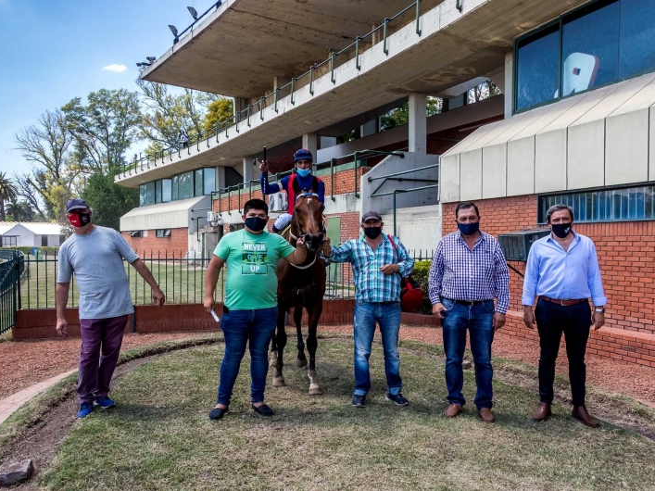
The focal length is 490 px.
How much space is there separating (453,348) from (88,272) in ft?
12.0

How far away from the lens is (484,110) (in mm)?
18592

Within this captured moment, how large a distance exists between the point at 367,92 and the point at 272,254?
15283 mm

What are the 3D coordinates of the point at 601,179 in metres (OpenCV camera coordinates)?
(4.50, -1.09, 8.19)

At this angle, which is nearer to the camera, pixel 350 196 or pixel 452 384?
pixel 452 384

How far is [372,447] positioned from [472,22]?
38.0ft

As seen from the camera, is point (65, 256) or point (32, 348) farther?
point (32, 348)

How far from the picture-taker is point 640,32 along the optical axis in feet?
30.9

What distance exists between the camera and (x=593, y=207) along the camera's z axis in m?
8.56

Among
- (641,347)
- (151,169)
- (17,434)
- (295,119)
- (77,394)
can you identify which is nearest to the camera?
(17,434)

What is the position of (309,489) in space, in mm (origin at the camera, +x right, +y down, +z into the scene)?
(-123, 1684, 3385)

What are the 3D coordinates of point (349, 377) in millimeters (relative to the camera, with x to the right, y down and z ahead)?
(284, 1703, 6342)

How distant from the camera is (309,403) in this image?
17.2ft

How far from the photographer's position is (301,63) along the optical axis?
27.4 meters

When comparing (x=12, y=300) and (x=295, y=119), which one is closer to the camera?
(x=12, y=300)

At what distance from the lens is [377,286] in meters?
4.97

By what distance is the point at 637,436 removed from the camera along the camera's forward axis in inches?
177

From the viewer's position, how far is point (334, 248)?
5.17m

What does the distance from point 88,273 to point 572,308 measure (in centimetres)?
465

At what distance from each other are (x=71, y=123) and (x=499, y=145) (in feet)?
211

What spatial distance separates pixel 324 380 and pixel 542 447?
2756mm

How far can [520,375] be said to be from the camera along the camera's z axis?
6.73 meters

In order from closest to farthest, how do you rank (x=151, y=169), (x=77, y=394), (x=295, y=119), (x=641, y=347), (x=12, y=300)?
(x=77, y=394) → (x=641, y=347) → (x=12, y=300) → (x=295, y=119) → (x=151, y=169)
